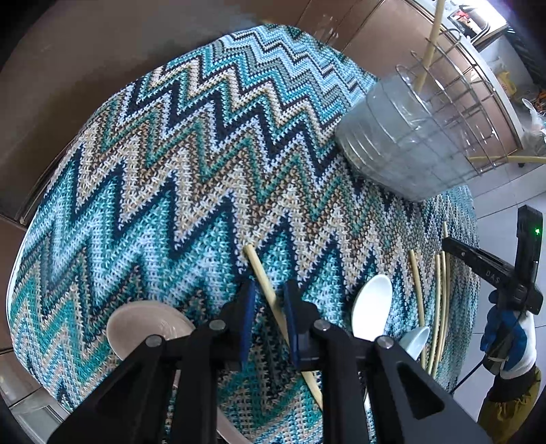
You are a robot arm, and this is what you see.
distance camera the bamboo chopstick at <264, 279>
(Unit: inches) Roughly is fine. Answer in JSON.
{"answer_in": 5}

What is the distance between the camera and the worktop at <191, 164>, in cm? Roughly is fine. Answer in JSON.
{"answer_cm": 13}

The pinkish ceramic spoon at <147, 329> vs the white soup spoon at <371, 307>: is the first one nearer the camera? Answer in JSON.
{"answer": true}

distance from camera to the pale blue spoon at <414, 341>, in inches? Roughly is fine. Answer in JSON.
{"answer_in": 5}

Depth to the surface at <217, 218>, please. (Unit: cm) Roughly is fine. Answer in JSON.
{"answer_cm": 12}

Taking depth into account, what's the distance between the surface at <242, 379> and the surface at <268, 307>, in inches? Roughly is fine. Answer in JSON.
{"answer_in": 2}

